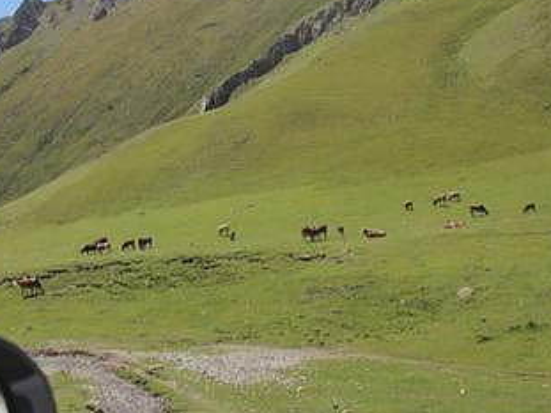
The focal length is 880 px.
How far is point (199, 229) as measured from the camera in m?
65.8

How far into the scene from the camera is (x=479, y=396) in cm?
2234

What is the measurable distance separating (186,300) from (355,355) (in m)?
14.8

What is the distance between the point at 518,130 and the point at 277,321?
49.4m

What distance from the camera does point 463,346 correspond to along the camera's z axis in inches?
1194

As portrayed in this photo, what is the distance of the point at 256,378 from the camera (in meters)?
27.1

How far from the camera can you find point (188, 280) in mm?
46275

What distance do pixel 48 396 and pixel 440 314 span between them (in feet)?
107

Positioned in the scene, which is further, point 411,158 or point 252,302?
point 411,158

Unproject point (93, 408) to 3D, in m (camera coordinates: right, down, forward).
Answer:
(-5.00, 5.55, 23.71)

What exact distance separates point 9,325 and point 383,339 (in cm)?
2033

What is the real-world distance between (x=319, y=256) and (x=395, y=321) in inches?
447

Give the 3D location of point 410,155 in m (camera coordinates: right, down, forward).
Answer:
(11.87, -4.59, 80.84)

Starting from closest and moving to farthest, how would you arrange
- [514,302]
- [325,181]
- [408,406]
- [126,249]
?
1. [408,406]
2. [514,302]
3. [126,249]
4. [325,181]

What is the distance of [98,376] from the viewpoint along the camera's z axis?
29.4 metres

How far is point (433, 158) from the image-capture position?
78.5m

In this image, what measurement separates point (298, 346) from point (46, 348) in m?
10.8

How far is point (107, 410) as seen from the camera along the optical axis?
24.0 meters

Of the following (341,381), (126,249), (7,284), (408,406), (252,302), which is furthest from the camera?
(126,249)

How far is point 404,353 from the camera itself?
102 feet

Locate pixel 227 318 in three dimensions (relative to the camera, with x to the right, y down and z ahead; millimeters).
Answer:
(-2193, 5070, 39944)

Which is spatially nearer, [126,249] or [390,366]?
[390,366]
